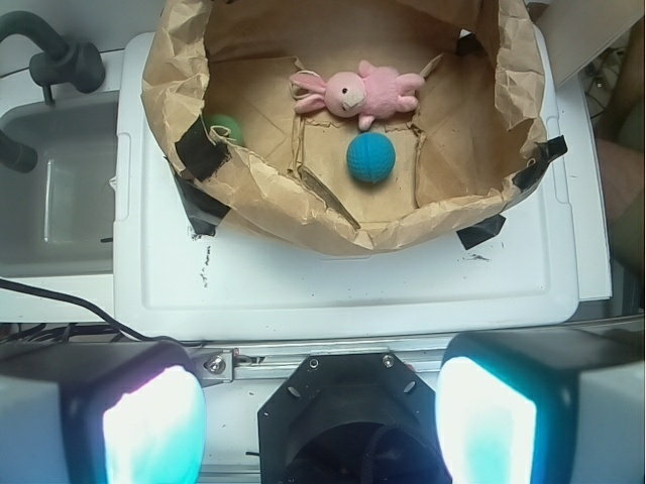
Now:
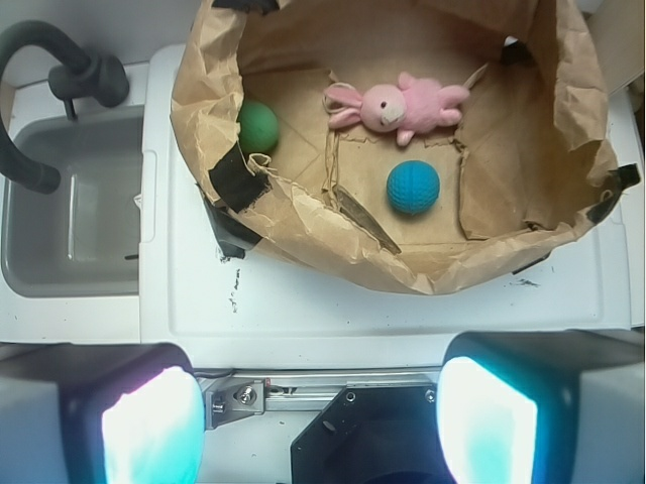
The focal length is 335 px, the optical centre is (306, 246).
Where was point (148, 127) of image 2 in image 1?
[123, 111]
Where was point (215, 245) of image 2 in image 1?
[187, 223]
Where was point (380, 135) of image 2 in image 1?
[343, 120]
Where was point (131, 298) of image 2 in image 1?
[106, 277]
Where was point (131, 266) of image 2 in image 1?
[106, 248]
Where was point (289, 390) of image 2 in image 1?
[257, 360]
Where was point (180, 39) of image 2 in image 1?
[153, 28]
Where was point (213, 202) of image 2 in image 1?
[180, 172]
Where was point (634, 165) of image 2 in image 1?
[562, 138]
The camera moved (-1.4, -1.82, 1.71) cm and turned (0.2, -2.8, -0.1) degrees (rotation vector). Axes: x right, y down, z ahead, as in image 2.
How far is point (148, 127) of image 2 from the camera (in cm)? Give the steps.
Match in image 1: (123, 111)
Lens distortion: too large to triangulate
Depth by eye ≈ 29.3 cm
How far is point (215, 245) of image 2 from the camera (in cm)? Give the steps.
Match in image 1: (187, 223)
Lens distortion: small
Without the rotation = (187, 223) rotated by (-0.2, 2.8, 0.1) degrees = (205, 224)
Disparity in y = 224 − 245 = -21 px
Pixels from centre = 224 − 246 = -22 px
Depth = (focal length × move down − pixels from centre × move ahead) ÷ disparity = (335 × (-1.82) − (-22) × 1.71) ÷ (-21) = (-609.7 − (-37.62)) ÷ (-21) = -572.08 ÷ (-21) = 27.2 cm
